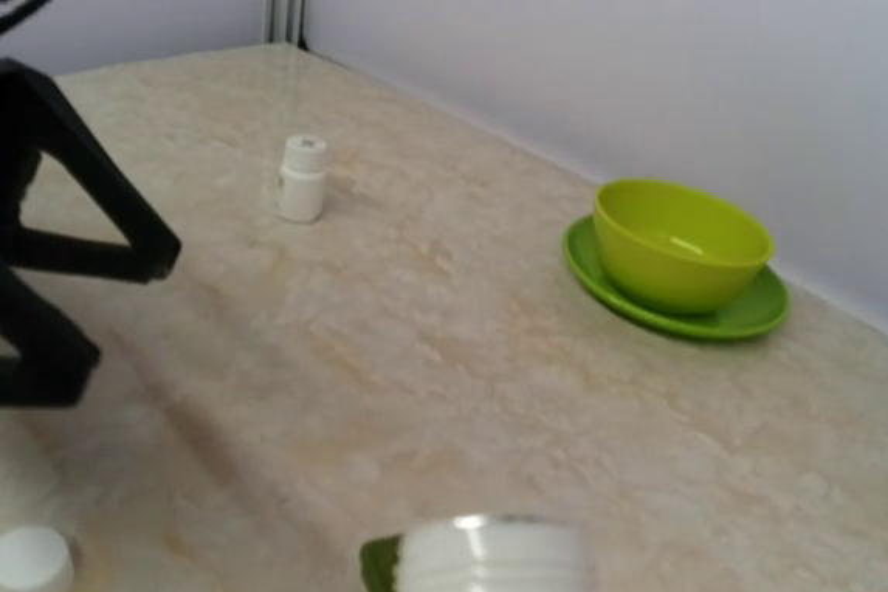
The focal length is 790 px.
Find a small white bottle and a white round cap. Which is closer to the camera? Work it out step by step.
Small white bottle: pixel (304, 163), depth ≈ 47.2 cm
White round cap: pixel (36, 558), depth ≈ 24.6 cm
Depths: 24.6 < 47.2
Answer: white round cap
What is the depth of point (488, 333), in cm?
42.9
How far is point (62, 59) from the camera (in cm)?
69.2
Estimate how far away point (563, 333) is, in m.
0.443
